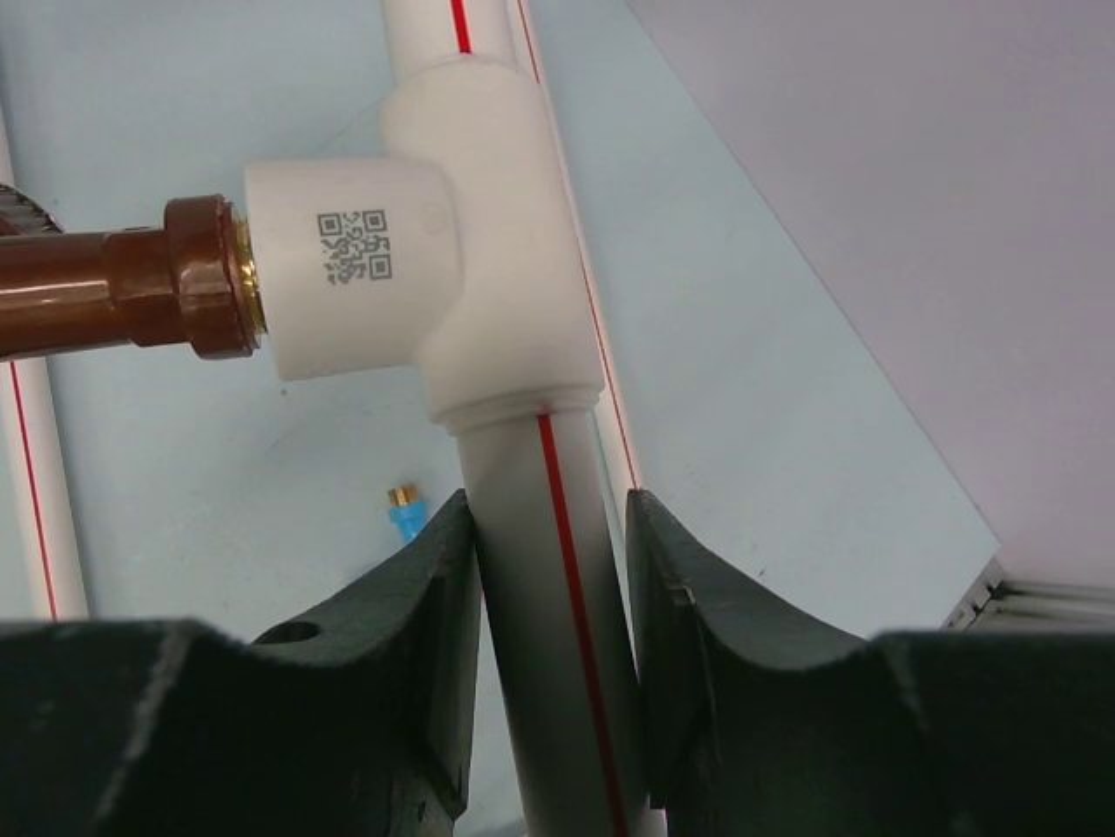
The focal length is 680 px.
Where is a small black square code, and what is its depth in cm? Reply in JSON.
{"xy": [354, 236], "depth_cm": 11.8}
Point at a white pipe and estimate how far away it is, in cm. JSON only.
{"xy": [44, 513], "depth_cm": 40.9}
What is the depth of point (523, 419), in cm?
12.9
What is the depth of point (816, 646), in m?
0.067
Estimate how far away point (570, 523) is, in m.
0.129
